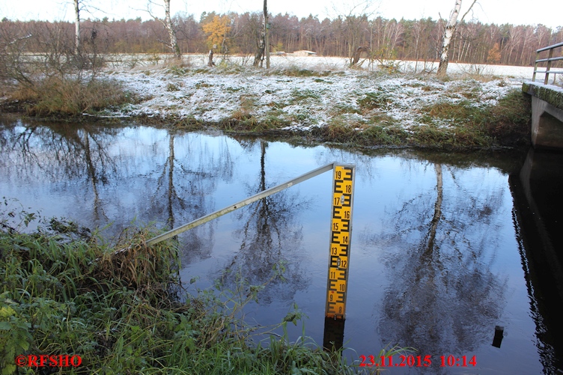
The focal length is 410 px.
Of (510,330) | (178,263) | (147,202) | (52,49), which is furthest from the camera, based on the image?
(52,49)

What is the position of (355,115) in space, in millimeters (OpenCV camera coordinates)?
(2504, -2441, 13773)

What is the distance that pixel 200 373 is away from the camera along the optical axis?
9.67 feet

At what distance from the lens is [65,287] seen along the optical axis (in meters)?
4.00

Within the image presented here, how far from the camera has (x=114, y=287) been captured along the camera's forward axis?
4211 mm

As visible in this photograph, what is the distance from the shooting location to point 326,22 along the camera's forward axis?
52719 mm

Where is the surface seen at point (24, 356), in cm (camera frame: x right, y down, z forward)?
(-168, 111, 265)

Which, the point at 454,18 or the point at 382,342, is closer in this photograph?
the point at 382,342

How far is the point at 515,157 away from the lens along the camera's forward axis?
37.0ft

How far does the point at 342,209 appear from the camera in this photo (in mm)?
3965

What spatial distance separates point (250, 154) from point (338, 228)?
7.19 metres

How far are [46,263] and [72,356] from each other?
1.80 meters

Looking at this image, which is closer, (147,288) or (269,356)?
(269,356)

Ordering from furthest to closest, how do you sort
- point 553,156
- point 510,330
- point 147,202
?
point 553,156 → point 147,202 → point 510,330

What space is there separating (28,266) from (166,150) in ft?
24.2

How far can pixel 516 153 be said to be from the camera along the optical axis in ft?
38.5

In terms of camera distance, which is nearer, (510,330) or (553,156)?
(510,330)

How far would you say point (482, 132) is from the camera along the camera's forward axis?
41.4 ft

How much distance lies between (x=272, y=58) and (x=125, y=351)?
26400 mm

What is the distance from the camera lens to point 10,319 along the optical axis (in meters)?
2.63

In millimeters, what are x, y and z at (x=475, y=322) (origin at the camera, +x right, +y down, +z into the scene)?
(1944, 1349, 4059)

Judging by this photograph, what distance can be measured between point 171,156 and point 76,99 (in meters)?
8.02

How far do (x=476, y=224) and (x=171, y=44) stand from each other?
74.5ft
